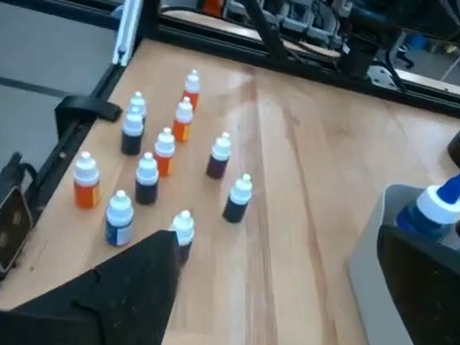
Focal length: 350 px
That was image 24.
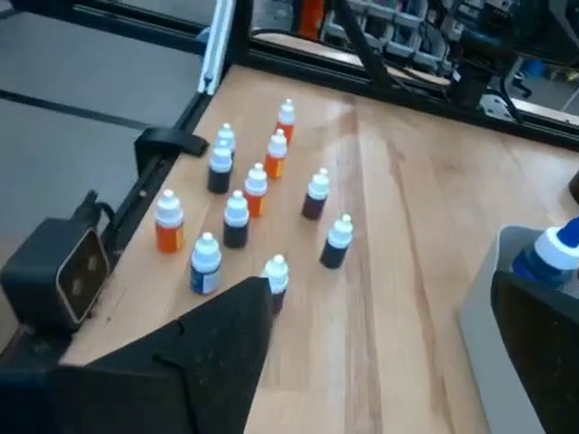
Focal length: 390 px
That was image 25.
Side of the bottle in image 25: right.
